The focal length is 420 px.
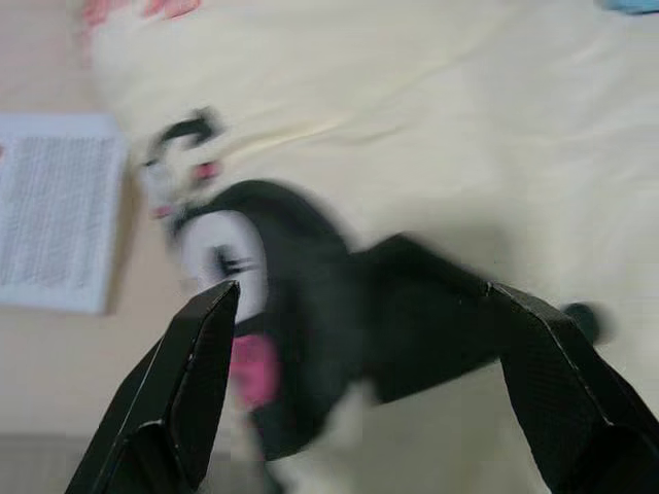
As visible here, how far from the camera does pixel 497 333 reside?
0.337 ft

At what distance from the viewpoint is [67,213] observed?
9.81 inches

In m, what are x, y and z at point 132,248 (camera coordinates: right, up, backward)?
(-0.119, -0.004, -0.250)

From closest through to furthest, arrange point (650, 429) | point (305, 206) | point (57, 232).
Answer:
point (650, 429)
point (305, 206)
point (57, 232)

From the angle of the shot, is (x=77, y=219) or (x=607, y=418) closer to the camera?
(x=607, y=418)

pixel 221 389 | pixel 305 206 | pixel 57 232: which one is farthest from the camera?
pixel 57 232

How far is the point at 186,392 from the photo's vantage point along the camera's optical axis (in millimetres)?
73

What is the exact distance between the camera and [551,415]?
0.081m

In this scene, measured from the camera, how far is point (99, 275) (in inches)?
9.49

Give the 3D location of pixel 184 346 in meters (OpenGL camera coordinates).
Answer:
(-0.028, -0.020, -0.079)

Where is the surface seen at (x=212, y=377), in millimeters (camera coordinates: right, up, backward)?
(-24, -28, -86)

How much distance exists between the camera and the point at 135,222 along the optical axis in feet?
0.831

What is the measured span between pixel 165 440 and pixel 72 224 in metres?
0.224

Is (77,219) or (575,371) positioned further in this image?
(77,219)

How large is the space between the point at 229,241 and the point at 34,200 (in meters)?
0.157

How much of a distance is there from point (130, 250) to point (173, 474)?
0.204 m

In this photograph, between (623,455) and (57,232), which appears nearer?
(623,455)

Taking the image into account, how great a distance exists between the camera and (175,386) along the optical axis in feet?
0.233

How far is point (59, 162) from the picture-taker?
258 mm

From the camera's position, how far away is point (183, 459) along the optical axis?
72 mm

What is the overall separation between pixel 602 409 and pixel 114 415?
3.17 inches

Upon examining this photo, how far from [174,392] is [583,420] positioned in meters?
0.070

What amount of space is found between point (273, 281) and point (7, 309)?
7.21 inches
